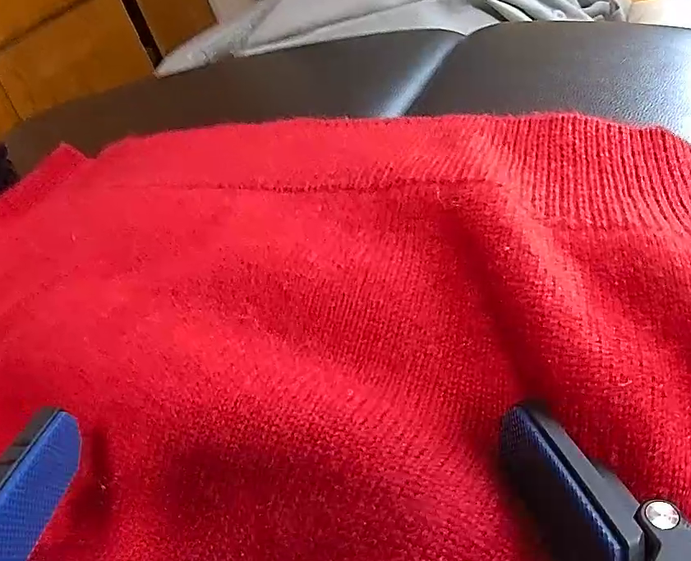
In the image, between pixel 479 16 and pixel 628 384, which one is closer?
pixel 628 384

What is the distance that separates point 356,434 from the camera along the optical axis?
0.350ft

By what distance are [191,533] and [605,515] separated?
0.09 metres

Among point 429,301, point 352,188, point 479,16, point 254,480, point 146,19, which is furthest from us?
point 146,19

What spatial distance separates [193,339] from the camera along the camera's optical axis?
133mm

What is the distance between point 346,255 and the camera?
0.14 metres

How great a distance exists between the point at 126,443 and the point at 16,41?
117.4cm

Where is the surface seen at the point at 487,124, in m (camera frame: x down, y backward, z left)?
(-0.057, -0.177, -0.054)

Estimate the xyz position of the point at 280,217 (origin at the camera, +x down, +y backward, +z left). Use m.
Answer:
(-0.021, -0.165, 0.021)

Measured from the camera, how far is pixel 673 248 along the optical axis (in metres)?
0.12

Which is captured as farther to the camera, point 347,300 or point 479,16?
point 479,16

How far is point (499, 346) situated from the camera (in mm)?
120

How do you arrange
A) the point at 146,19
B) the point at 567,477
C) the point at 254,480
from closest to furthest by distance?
1. the point at 567,477
2. the point at 254,480
3. the point at 146,19

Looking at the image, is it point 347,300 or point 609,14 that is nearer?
point 347,300

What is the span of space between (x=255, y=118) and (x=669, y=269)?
34.5 centimetres

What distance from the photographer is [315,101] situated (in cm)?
38.3

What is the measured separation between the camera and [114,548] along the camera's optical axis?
0.10 metres

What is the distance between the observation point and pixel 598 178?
145 millimetres

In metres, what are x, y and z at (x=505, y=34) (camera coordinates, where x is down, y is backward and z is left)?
(-0.210, -0.389, -0.144)

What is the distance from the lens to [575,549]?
0.255 ft

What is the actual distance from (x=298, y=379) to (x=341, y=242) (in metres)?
0.05

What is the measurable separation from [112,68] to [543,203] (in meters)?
1.27

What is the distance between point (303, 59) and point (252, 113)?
12.0 cm
